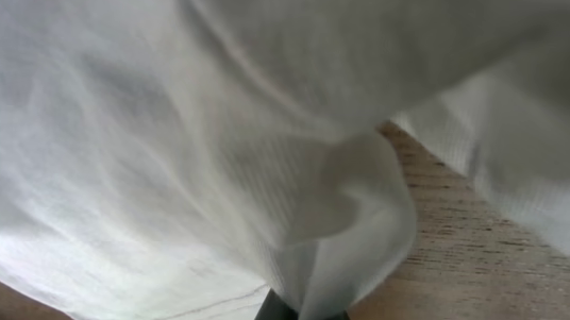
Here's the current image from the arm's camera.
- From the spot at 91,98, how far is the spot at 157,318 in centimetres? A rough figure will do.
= 10
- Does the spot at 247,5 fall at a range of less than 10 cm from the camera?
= yep
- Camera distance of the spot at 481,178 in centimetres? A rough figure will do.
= 7
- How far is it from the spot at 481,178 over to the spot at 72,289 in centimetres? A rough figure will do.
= 15
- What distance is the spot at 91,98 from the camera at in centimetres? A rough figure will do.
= 8
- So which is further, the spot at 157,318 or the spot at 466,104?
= spot at 157,318
